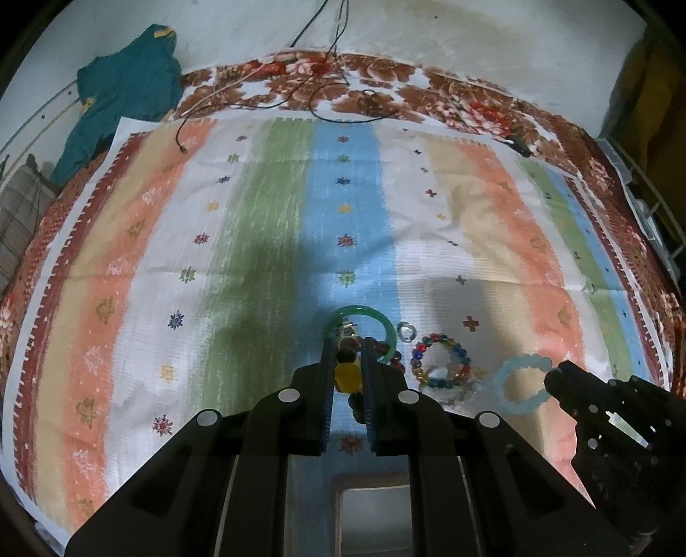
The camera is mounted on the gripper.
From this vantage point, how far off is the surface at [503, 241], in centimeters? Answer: 35.2
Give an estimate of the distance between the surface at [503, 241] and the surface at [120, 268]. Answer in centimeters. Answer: 56.0
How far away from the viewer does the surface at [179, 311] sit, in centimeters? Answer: 24.7
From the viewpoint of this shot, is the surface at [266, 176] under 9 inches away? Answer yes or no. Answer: no
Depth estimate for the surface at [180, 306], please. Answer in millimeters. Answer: 250
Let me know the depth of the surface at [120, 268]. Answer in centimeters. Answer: 26.1
